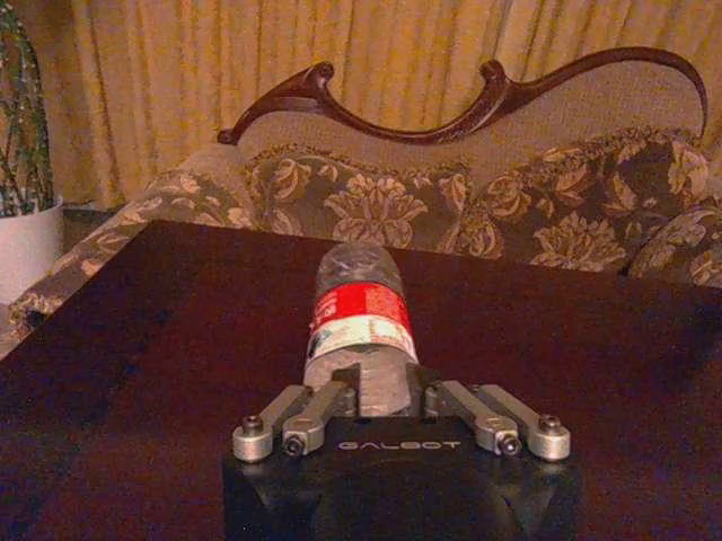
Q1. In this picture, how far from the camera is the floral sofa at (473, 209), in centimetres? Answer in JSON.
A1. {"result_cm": 143.2}

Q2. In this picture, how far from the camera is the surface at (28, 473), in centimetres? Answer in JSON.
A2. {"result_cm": 21.4}

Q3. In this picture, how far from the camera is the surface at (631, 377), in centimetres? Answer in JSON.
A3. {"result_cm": 33.3}

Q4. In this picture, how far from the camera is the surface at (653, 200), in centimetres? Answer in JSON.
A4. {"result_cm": 135.4}

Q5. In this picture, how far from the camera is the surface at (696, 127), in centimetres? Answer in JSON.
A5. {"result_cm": 152.7}

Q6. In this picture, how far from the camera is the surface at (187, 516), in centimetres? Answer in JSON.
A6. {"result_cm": 20.6}

